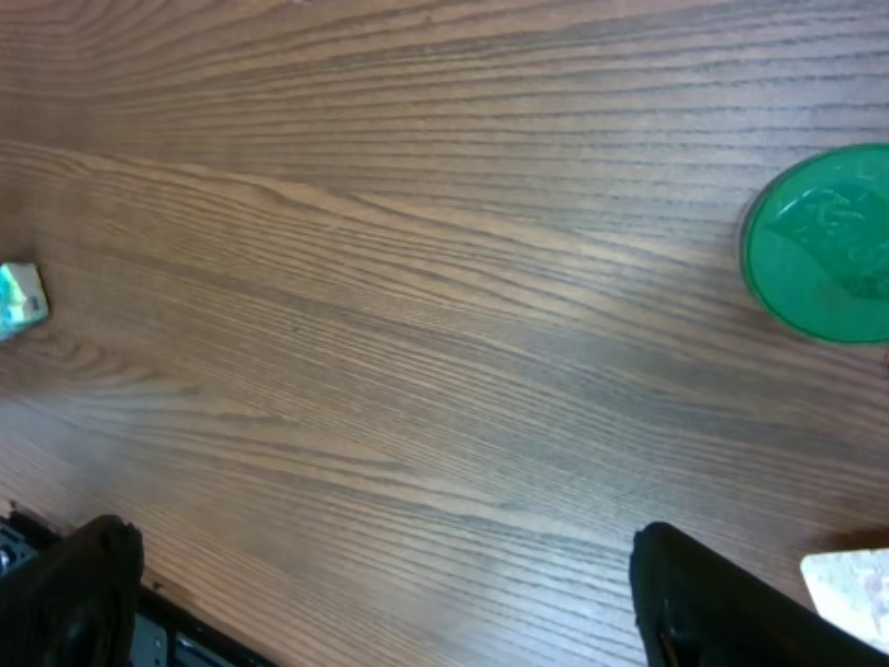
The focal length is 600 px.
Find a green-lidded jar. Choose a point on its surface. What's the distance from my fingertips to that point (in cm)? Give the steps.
Where the fingertips would meet: at (396, 551), depth ~ 9.5 cm
Green-lidded jar: at (867, 234), depth ~ 19.2 cm
Ahead = object depth - fingertip depth = 19.2 - 9.5 = 9.7 cm
Right of the fingertips ~ 15.2 cm
Down from the fingertips ~ -6.6 cm
Straight-line distance = sqrt(ahead**2 + right**2 + down**2) = sqrt(9.7**2 + 15.2**2 + (-6.6)**2) = 19.2 cm
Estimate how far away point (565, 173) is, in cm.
31.4
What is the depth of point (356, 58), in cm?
36.0
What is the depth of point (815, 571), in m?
0.264
